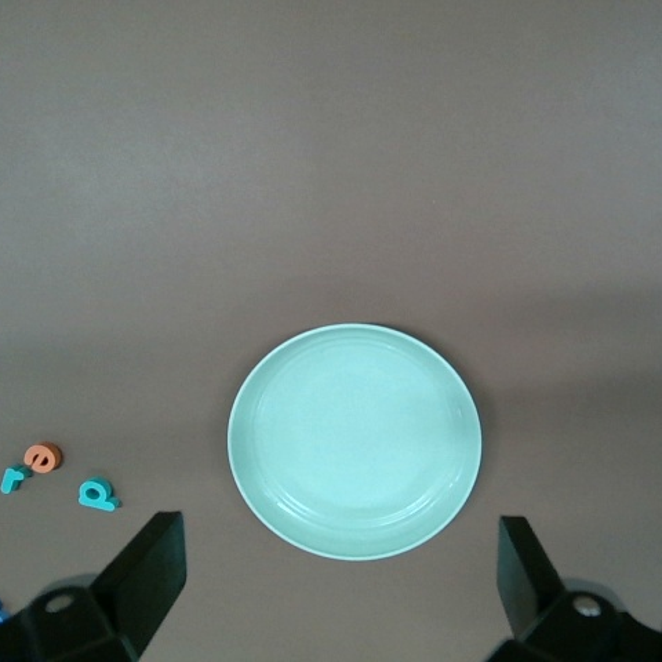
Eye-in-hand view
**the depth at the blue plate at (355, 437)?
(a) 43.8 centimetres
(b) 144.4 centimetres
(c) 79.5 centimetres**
a

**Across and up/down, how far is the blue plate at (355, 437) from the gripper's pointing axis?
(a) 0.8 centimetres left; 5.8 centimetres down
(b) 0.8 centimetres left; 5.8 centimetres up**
a

